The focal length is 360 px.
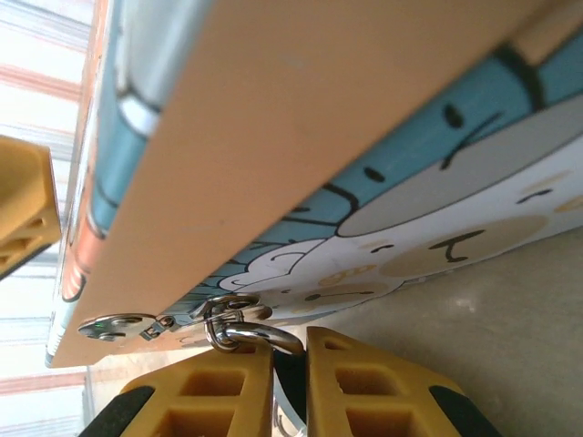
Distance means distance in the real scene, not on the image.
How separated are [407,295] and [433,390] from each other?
30mm

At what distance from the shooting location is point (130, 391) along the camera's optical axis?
6.3 cm

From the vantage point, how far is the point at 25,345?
62.5cm

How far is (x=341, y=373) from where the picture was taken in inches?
2.82

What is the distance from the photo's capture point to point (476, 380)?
0.073 m

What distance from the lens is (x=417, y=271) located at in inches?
3.16

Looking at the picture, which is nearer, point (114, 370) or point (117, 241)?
point (117, 241)

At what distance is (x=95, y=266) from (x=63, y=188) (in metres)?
0.683

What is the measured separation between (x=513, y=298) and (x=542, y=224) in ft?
0.054

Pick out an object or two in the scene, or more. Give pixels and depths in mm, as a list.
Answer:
- thin silvery shackle [251, 336]: 82 mm

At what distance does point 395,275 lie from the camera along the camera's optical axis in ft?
0.270

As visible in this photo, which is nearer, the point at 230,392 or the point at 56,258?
the point at 230,392

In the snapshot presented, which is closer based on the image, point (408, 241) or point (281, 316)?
point (408, 241)

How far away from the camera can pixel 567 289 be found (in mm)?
62

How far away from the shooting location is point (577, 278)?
61mm

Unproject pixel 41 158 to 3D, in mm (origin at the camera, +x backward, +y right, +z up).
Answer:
(-99, -69, 16)

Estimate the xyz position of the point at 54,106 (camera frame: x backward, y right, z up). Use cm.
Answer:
(-61.4, -40.6, 18.9)

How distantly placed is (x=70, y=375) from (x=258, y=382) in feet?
2.540
